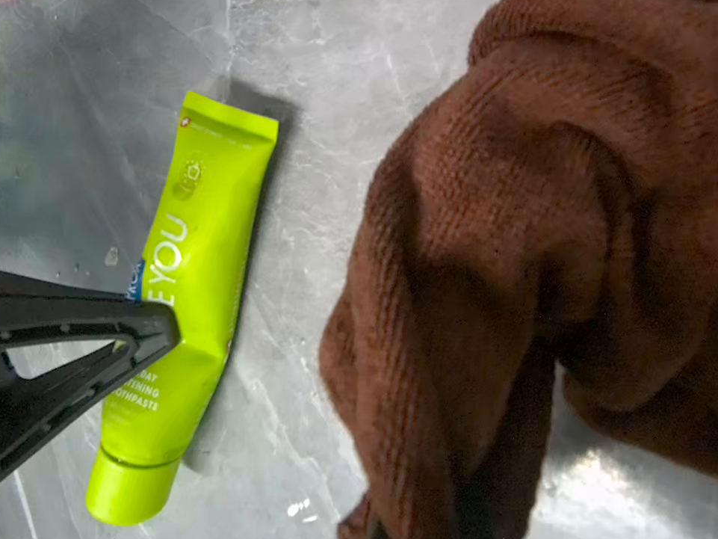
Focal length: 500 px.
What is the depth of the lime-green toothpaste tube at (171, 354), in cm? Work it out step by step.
Real span ≈ 15.1 cm
Opposite edges: (132, 525), (228, 106)
Apparent span = √((228 - 132)² + (525 - 106)²) = 430 px
Depth = focal length · real span / apparent span = 500 · 15.1 / 430 = 17.6 cm
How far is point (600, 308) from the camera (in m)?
0.105
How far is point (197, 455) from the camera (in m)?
0.208
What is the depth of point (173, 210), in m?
0.179
